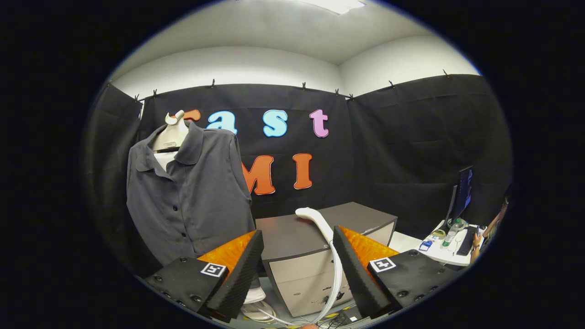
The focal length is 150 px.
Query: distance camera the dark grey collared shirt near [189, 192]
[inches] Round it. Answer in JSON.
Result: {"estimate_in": 14}
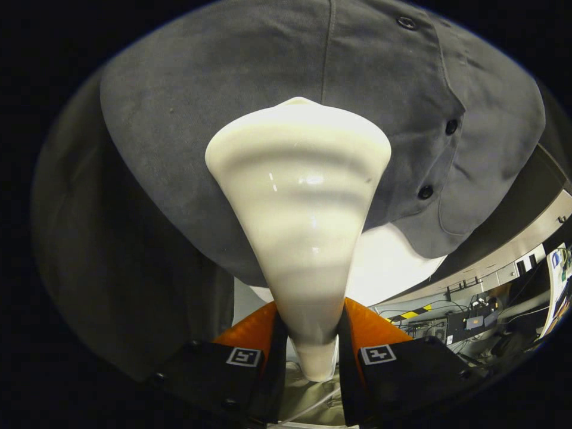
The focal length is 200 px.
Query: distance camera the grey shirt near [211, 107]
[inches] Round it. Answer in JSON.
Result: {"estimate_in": 4}
